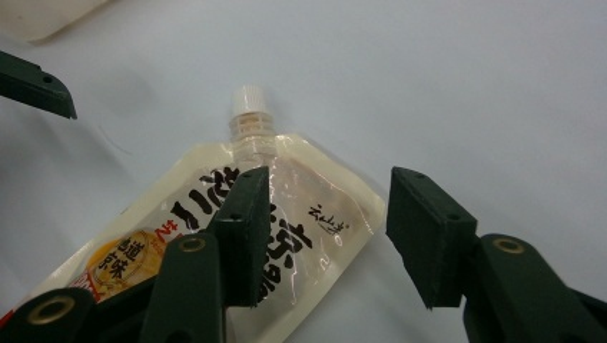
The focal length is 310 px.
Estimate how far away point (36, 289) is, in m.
0.140
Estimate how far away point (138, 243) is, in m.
0.131
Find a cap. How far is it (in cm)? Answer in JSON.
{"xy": [251, 105], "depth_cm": 17.2}
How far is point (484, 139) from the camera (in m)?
0.156
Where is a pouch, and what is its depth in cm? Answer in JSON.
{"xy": [287, 215], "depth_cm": 13.8}
